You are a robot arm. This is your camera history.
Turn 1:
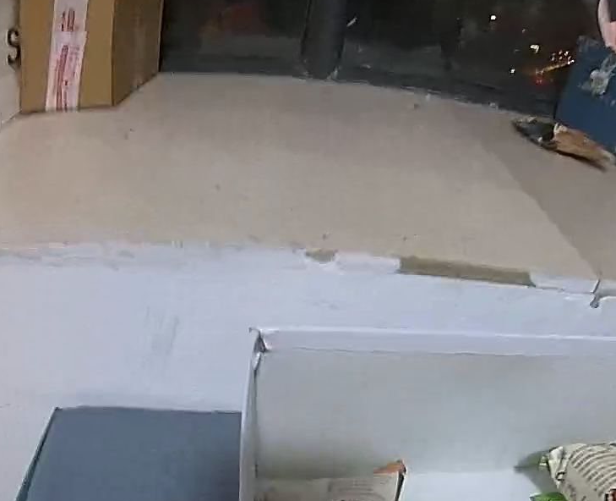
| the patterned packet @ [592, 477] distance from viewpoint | 245 millimeters |
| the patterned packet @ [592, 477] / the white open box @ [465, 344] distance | 113 millimeters |
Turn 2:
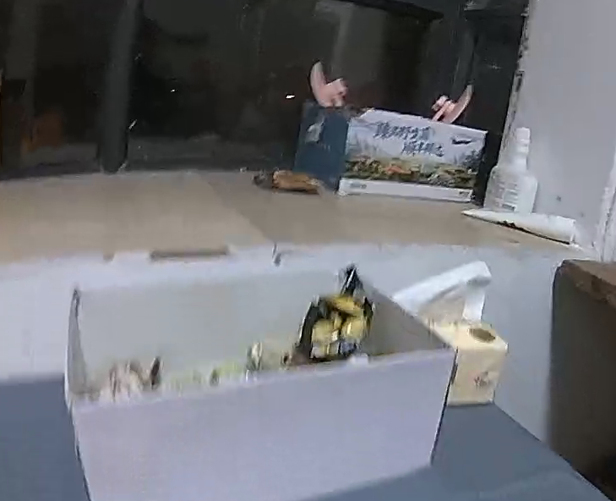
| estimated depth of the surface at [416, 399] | 380 millimeters |
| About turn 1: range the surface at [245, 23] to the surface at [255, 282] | 580 millimeters |
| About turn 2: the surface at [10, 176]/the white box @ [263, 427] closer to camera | the white box @ [263, 427] |
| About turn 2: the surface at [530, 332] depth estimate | 780 millimeters |
